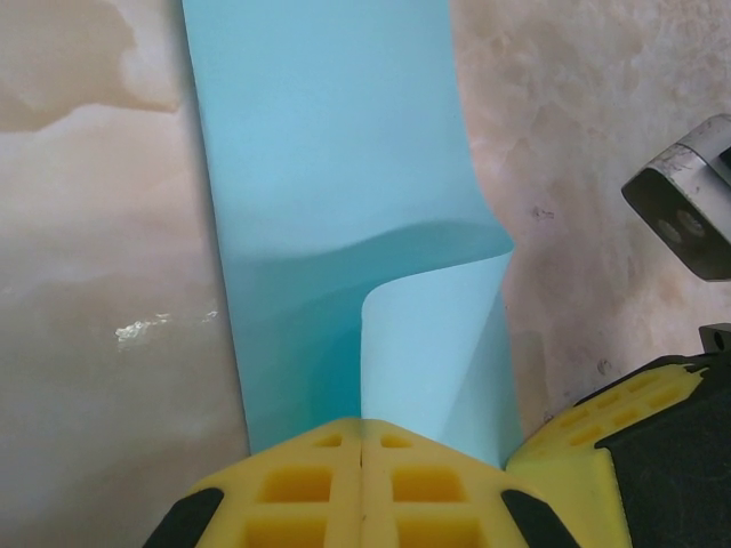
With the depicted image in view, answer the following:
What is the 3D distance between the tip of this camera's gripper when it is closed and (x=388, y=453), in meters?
0.021

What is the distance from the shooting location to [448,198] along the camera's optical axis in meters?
0.145

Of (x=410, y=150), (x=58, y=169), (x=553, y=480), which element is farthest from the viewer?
(x=410, y=150)

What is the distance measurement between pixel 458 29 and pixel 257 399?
0.145 meters

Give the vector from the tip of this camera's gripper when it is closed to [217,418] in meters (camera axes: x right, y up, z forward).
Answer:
(-0.031, 0.005, 0.001)

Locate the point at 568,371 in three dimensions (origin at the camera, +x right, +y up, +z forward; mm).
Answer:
(81, -36, 173)

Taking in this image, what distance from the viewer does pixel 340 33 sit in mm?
128

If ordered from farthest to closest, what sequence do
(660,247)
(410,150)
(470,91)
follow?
(660,247) > (470,91) > (410,150)

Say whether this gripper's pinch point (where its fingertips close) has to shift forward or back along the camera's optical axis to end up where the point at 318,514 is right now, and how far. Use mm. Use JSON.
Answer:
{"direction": "back", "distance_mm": 36}

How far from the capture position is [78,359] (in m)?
0.082

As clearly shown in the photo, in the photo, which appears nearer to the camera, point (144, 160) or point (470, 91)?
point (144, 160)

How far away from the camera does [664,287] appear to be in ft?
0.774

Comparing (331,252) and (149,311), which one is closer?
(149,311)

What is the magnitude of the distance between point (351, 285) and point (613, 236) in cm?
15.4

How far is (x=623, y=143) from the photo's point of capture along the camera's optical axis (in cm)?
23.0

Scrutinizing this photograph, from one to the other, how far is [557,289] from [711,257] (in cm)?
5.3

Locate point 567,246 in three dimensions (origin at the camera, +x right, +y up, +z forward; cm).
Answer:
(8.6, 1.3, 18.4)

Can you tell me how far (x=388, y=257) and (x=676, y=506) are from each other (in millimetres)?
88

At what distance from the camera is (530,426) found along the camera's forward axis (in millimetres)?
155

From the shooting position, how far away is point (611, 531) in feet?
0.333

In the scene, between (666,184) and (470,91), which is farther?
(470,91)

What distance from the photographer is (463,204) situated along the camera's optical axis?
14.9 cm

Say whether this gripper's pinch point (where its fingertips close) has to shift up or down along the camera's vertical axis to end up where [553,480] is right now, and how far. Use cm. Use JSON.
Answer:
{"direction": "down", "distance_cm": 1.8}

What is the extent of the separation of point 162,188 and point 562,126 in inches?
6.77

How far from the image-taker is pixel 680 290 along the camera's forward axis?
0.248 metres

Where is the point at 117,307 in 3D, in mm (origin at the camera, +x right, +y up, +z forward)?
(-47, -6, 86)

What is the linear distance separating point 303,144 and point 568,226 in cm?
12.5
